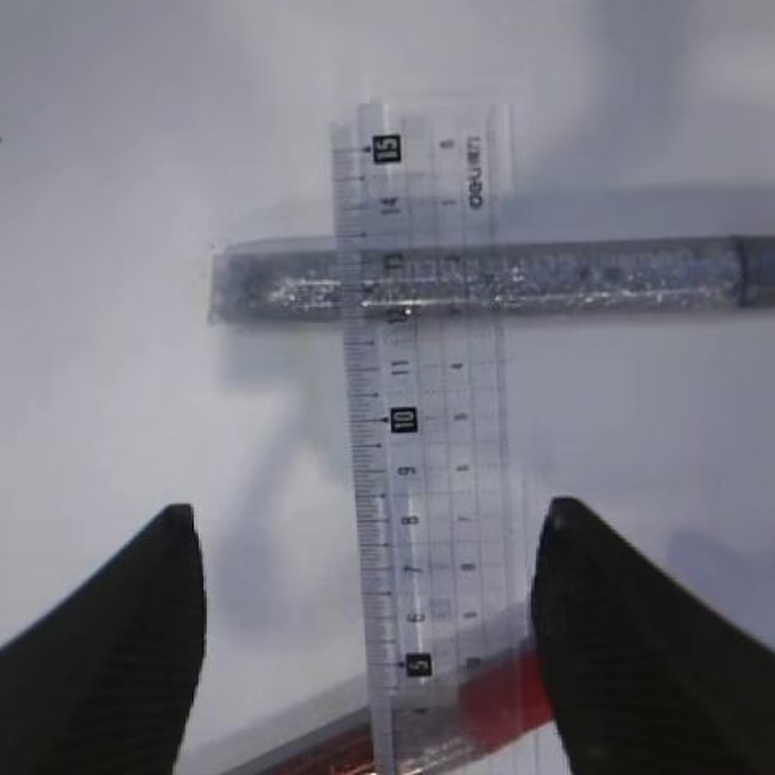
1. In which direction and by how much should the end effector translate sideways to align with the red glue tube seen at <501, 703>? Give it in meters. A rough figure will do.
0.03 m right
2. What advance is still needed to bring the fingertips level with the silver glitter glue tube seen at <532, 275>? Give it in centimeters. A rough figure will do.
~4 cm
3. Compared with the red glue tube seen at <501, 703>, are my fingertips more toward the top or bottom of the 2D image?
top
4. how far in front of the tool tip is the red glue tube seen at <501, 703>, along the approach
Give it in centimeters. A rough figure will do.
~2 cm
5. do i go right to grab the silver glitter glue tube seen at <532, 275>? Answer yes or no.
yes
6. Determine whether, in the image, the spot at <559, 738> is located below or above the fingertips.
below
